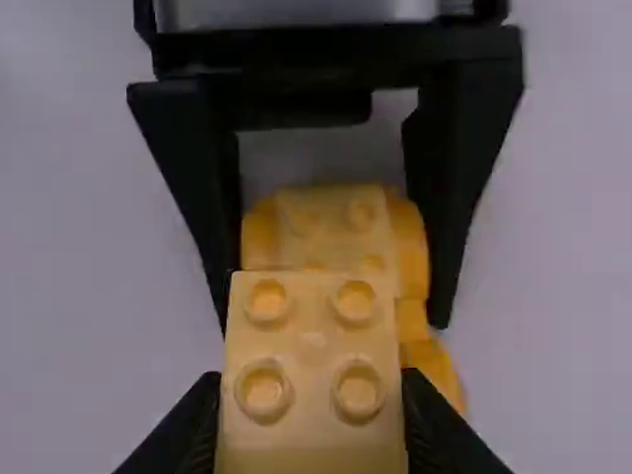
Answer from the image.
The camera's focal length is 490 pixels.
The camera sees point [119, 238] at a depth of 19 centimeters.
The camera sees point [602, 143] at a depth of 20 centimeters.
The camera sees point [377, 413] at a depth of 9 centimeters.
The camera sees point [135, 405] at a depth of 16 centimeters.
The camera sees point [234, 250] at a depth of 14 centimeters.
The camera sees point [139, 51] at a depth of 24 centimeters.
